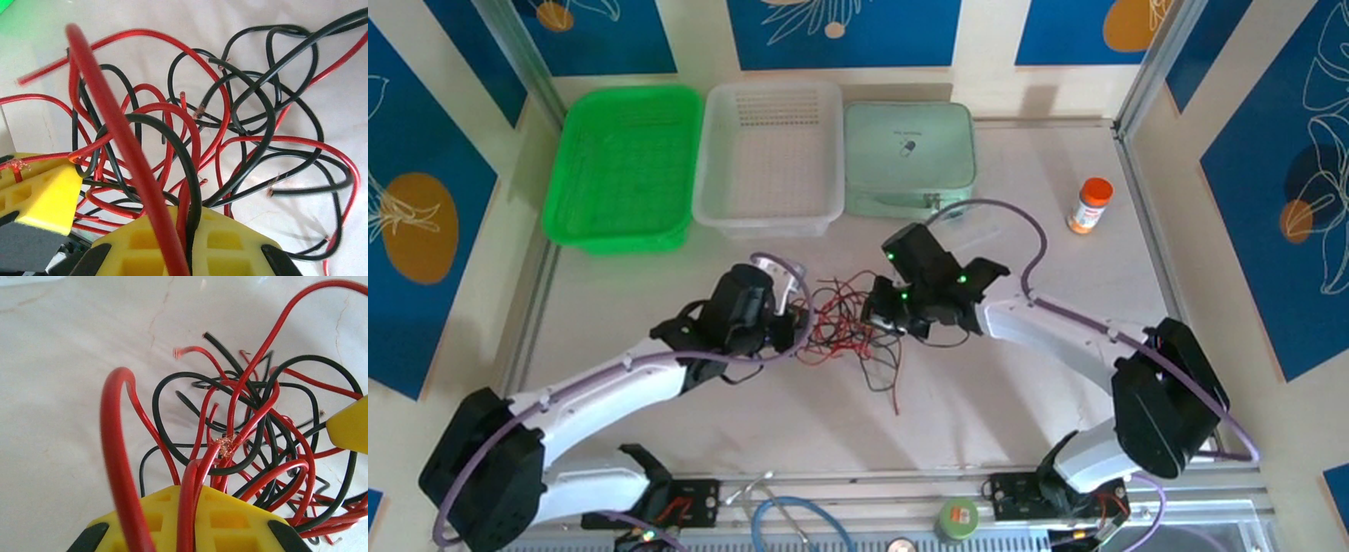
Q: Distance of the spot at (301, 212) from camera < 30 centimeters? Answer yes or no.
A: Yes
Q: Distance of the spot at (286, 74) from camera < 40 centimeters? Answer yes or no.
A: Yes
Q: Distance of the spot at (121, 61) from camera < 58 centimeters? Answer yes or no.
A: Yes
